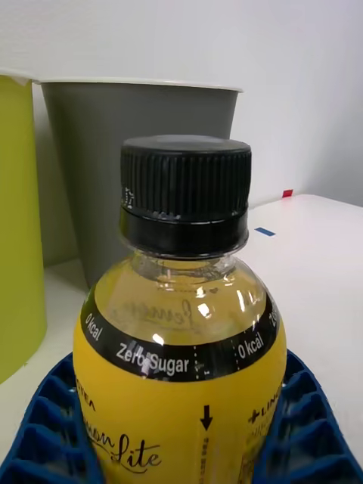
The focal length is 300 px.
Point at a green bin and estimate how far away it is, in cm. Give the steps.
Pixel: (19, 227)
Edges: (23, 77), (23, 364)
Size in the image = 364 - 77 = 287 px
True size ≈ 22.8 cm
Depth = focal length * true size / size in the image = 300 * 22.8 / 287 = 23.8 cm
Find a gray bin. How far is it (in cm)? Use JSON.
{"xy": [94, 166], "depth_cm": 26.2}
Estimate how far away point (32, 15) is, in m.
0.309
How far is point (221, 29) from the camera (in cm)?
45.3
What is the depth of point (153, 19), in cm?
38.8
